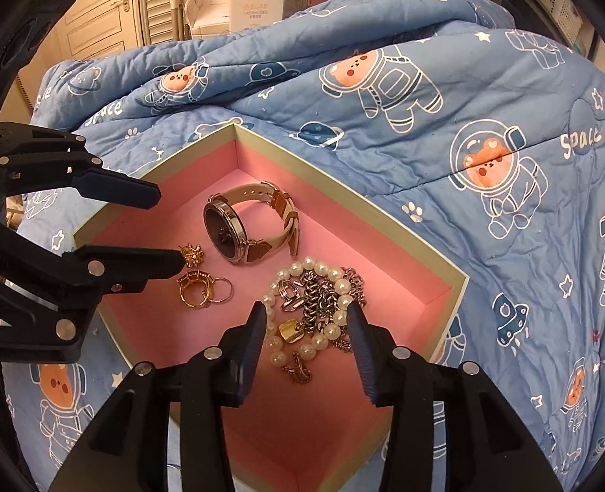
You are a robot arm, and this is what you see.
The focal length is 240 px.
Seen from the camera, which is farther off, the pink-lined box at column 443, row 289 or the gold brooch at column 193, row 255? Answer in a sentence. Between the pink-lined box at column 443, row 289 and the gold brooch at column 193, row 255, the greater distance from the camera belongs to the gold brooch.
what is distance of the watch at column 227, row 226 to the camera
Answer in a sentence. The watch at column 227, row 226 has a depth from the camera of 5.2 inches.
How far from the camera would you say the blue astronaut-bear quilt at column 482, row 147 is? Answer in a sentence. The blue astronaut-bear quilt at column 482, row 147 appears at a camera distance of 5.8 inches.
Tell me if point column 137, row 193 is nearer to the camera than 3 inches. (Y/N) N
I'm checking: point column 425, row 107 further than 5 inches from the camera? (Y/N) Y
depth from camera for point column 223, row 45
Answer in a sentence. The range from the camera to point column 223, row 45 is 8.3 inches.
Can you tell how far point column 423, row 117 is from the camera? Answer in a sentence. Measured from the camera, point column 423, row 117 is 6.4 inches away.
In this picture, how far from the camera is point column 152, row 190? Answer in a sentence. The camera depth at point column 152, row 190 is 4.8 inches.
